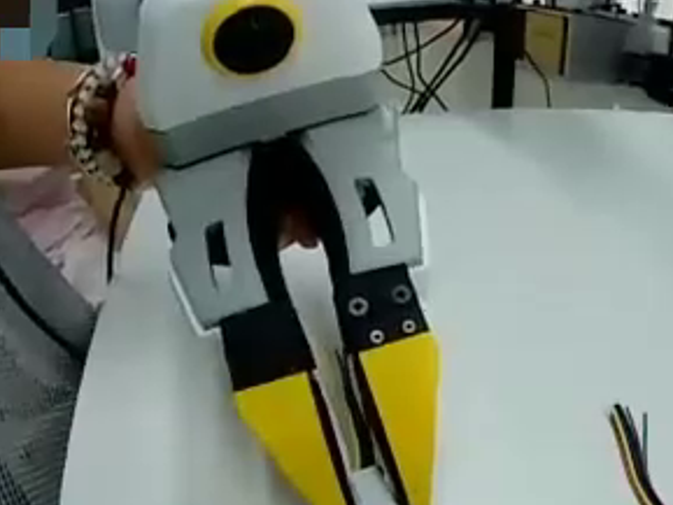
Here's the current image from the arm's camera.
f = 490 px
(1) Please tell me whether the surface at column 390, row 133 or the surface at column 445, row 259 is farther from the camera.
Solution: the surface at column 445, row 259
(2) Please tell me whether the surface at column 643, row 38 or the surface at column 101, row 80 is farther from the camera.
Solution: the surface at column 643, row 38
(3) Please tell me whether the surface at column 494, row 117 or the surface at column 522, row 191 is farther from the camera.
Solution: the surface at column 494, row 117
(4) Estimate the camera's range to the surface at column 371, row 73. Measure in centimeters. Roughly is fine.
Solution: 15 cm
(5) What's the straight distance from the surface at column 101, row 80 over to the surface at column 390, row 133? Measure in centimeters. Roughly is fine.
Solution: 14 cm
(6) How much is the distance from the surface at column 371, row 73 to the surface at column 494, row 117? Measure in centimeters. Roughly is fine.
Solution: 45 cm
